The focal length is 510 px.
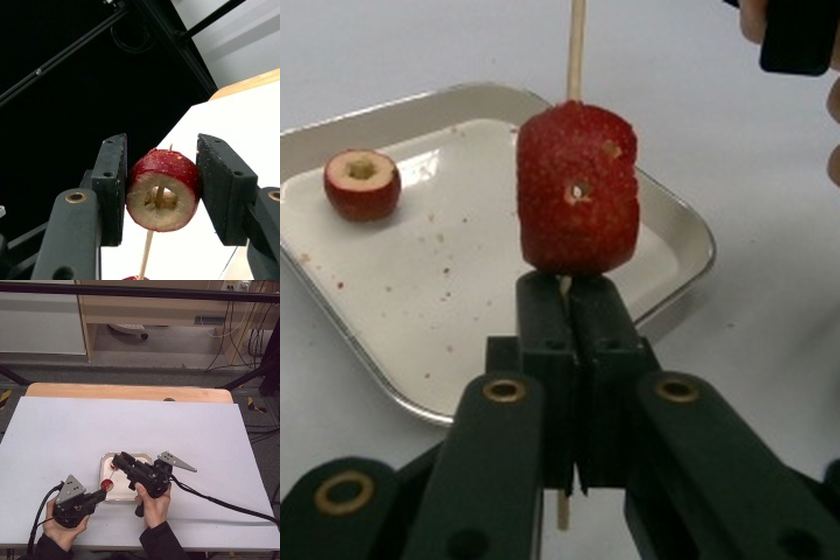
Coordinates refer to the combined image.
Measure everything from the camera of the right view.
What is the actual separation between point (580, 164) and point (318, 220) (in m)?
0.14

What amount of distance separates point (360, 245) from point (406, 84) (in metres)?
0.13

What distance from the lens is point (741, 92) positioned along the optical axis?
364mm

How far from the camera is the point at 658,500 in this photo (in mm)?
69

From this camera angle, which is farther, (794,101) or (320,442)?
(794,101)

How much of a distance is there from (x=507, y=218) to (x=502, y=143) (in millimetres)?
57

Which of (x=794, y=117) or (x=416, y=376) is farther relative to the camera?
(x=794, y=117)

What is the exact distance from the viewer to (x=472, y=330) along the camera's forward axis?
0.571 feet

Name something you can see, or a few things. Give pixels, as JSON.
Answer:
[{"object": "upright wooden skewer", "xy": [577, 48]}]

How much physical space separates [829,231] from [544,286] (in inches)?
8.91

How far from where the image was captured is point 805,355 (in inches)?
8.27

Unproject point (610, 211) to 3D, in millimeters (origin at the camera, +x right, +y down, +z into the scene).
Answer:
(8, -12, 89)

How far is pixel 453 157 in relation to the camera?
23.5 centimetres

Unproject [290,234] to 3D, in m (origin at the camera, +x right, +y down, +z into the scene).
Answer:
(-0.102, -0.017, 0.181)

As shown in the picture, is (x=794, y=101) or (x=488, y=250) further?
(x=794, y=101)

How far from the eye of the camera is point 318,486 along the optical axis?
55 mm

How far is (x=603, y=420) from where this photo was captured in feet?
0.25

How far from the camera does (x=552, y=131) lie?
0.09 metres
